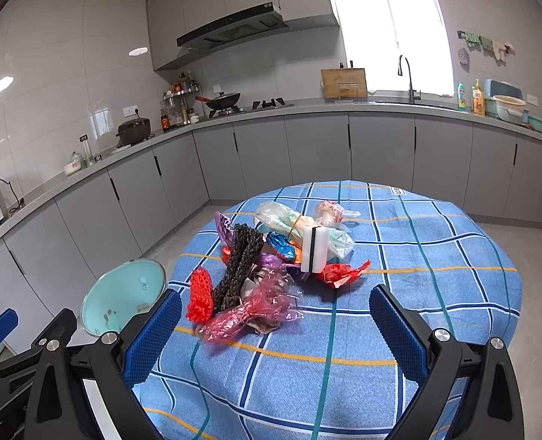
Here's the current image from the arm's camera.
Would you say pixel (334, 70) or pixel (172, 318) is farther from the camera?
pixel (334, 70)
Would you say pixel (320, 412) or pixel (187, 165) is farther from the camera?
pixel (187, 165)
Camera distance of pixel (195, 69) (metres)? Number only.
1.99
From where this photo was taken, how far away is pixel (192, 71) (metres)? Number only.
2.01
Depth of pixel (216, 310) from the viewer (metres)? Number only.
0.27
